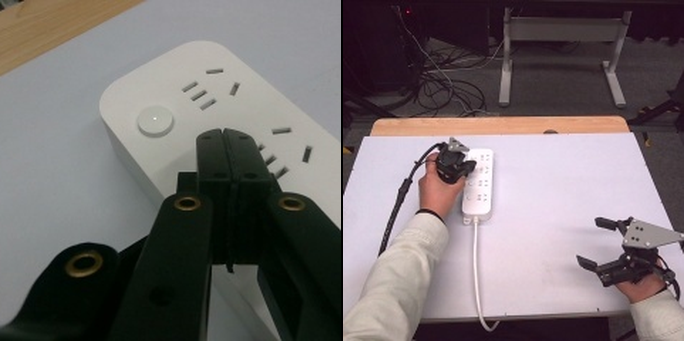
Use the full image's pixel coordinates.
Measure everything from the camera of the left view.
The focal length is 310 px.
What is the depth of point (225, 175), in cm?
8.0
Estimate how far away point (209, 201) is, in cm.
7.4
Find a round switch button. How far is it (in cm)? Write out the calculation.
Location: (155, 121)
Edge pixels: (138, 122), (172, 122)
Size in the image = 172 - 138 = 34 px
Actual size ≈ 1.4 cm
Depth = focal length · actual size / size in the image = 310 · 1.4 / 34 = 12.8 cm
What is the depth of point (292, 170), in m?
0.116
